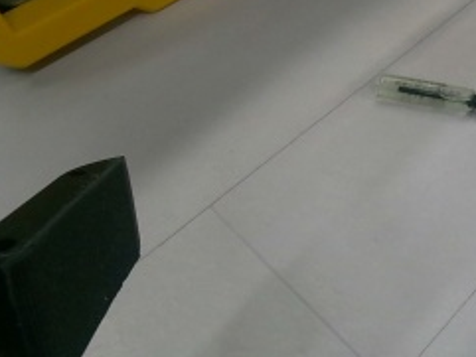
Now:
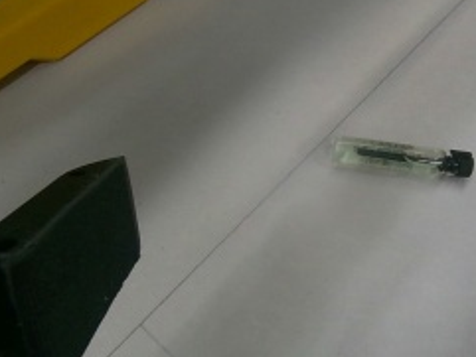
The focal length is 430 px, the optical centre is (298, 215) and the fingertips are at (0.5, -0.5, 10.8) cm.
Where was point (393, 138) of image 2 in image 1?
[430, 78]
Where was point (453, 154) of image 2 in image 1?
out of view
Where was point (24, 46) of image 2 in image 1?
out of view
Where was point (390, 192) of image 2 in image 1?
[424, 124]
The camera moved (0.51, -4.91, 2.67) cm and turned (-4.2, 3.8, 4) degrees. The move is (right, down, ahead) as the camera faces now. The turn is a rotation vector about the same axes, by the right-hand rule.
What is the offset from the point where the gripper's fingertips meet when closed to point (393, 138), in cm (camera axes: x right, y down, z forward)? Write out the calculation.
Same point in image 1: (430, 78)
Lens distortion: small
Corrected for the turn = (430, 78) rotated by (4.2, -3.8, -4) degrees = (392, 37)
Disparity in y = 37 − 138 = -101 px
Pixels from centre = 37 − 215 = -178 px
Depth = (focal length × move down − pixels from centre × move ahead) / disparity = (430 × (-4.91) − (-178) × 2.67) / (-101) = (-2111.3 − (-475.26)) / (-101) = -1636.04 / (-101) = 16.2 cm
Right of the camera = (x − centre x) × depth / focal length = (393 − 298) × 16.2 / 430 = 3.6 cm
Down from the camera = (y − centre y) × depth / focal length = (138 − 215) × 16.2 / 430 = -2.9 cm
Offset = (right, down, depth) − fingertips = (3.6, -2.9, 16.2) − (0.5, -0.5, 10.8) = (3.1, -2.4, 5.4) cm
If I closed now, would that point be between the fingertips? no
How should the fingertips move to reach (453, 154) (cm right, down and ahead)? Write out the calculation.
Same point in image 1: out of view, so can't triangulate
Depth ≈ 15.7 cm
Right of the camera = (x − centre x) × depth / focal length = (453 − 298) × 15.7 / 430 = 5.7 cm
Down from the camera = (y − centre y) × depth / focal length = (154 − 215) × 15.7 / 430 = -2.2 cm
Offset = (right, down, depth) − fingertips = (5.7, -2.2, 15.7) − (0.5, -0.5, 10.8) = (5.2, -1.7, 4.9) cm
If I closed now, would that point be between the fingertips? no
